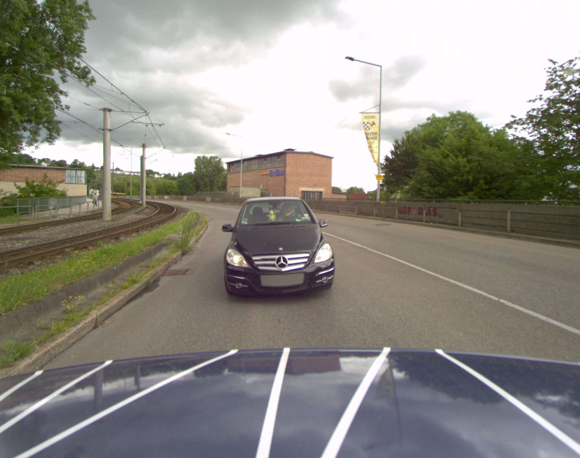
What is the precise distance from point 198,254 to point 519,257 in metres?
8.70

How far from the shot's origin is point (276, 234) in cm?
516

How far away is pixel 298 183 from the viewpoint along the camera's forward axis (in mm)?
50656

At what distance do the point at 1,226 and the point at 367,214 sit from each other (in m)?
19.8

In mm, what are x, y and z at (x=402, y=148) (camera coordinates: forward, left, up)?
(28080, -10955, 7814)

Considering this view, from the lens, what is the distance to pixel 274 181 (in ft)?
170

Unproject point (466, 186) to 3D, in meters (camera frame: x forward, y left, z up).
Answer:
(19.74, -11.88, 2.90)

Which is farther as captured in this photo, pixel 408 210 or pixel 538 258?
pixel 408 210

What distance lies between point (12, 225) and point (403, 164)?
96.4 ft

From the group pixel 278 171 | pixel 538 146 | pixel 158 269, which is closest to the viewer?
pixel 158 269

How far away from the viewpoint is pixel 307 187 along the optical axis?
2036 inches

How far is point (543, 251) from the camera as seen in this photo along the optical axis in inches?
315

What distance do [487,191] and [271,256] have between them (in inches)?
843

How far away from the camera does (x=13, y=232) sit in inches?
549

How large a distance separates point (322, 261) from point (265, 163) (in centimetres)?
5130

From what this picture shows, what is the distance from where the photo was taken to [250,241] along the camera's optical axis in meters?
4.96

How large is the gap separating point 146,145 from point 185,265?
2838 centimetres

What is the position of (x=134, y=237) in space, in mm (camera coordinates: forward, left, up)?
(11293, 5868, -304)

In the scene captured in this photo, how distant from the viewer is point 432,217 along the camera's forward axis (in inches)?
533

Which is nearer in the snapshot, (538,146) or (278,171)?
(538,146)

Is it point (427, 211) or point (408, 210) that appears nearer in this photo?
point (427, 211)

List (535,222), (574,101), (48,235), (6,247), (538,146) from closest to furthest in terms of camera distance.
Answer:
(535,222) < (6,247) < (48,235) < (574,101) < (538,146)

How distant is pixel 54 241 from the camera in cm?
1119
